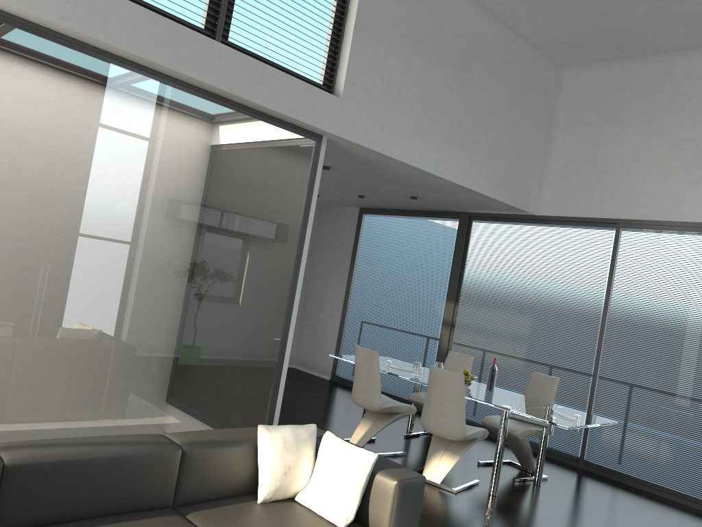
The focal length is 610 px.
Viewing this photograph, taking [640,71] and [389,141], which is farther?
[640,71]

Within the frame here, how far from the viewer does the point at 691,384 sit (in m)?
5.85

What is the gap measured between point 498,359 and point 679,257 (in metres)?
2.31

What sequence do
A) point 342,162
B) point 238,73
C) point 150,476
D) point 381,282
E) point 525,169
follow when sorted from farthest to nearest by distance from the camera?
point 381,282 > point 525,169 > point 342,162 > point 238,73 > point 150,476

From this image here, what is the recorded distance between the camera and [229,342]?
4625 millimetres

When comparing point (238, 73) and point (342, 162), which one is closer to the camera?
point (238, 73)

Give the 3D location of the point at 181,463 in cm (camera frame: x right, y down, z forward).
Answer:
(-79, 93, 283)

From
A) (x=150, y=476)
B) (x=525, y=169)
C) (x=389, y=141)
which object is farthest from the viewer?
(x=525, y=169)

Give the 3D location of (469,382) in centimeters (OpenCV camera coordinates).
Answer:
(113, 113, 578)

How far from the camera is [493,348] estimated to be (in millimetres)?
7421

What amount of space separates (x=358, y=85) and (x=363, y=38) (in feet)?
1.29

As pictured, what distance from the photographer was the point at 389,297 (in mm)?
8758

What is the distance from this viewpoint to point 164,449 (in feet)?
9.06

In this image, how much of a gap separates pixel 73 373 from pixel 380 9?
12.2ft

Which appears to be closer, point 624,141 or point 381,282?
point 624,141

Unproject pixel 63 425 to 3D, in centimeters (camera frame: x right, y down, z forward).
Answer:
(-181, 102, 383)

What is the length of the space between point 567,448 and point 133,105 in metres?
5.52

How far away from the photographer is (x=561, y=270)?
695 centimetres

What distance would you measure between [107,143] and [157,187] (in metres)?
0.43

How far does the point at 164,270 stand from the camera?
165 inches

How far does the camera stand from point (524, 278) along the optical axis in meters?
7.26

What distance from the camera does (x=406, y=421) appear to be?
7.31 meters

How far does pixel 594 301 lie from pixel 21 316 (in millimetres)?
5514
